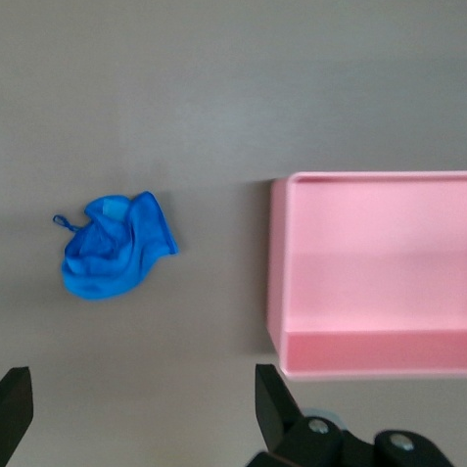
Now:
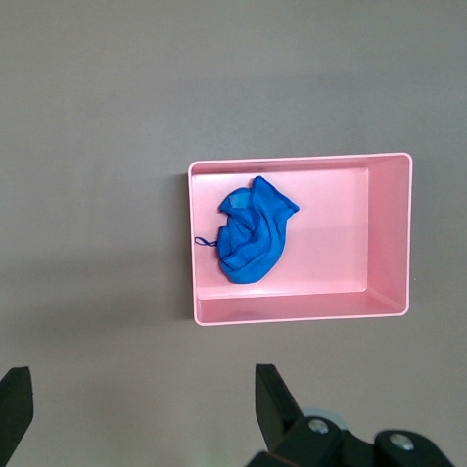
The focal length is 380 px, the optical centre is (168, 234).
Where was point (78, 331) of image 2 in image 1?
[125, 363]
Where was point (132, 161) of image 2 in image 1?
[203, 162]
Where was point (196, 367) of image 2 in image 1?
hidden
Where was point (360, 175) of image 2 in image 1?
out of view
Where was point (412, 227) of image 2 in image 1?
out of view
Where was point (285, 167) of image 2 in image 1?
[395, 179]
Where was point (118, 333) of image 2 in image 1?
[173, 367]
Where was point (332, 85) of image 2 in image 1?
[464, 75]
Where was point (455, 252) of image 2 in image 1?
out of view
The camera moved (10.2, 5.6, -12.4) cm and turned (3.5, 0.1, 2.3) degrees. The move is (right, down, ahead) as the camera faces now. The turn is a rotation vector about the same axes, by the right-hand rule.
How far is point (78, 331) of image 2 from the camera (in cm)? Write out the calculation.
In image 1: (125, 363)
Lens distortion: small
Without the rotation = (125, 363) rotated by (-3.5, -0.1, -2.3) degrees = (129, 391)
Disparity in y = 391 - 331 = 60 px
Pixels from centre = 391 - 234 = 157 px
Depth = (focal length · move down - pixels from centre · move ahead) / disparity = (380 · 5.6 - 157 · (-12.4)) / 60 = (2128 - (-1946.8)) / 60 = 4074.8 / 60 = 67.9 cm
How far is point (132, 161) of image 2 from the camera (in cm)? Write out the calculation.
In image 1: (203, 162)
Lens distortion: small
Without the rotation = (203, 162) rotated by (-3.5, -0.1, -2.3) degrees = (200, 184)
Disparity in x = 200 - 132 = 68 px
Pixels from centre = 200 - 168 = 32 px
Depth = (focal length · move right - pixels from centre · move ahead) / disparity = (380 · 10.2 - 32 · (-12.4)) / 68 = (3876 - (-396.8)) / 68 = 4272.8 / 68 = 62.8 cm
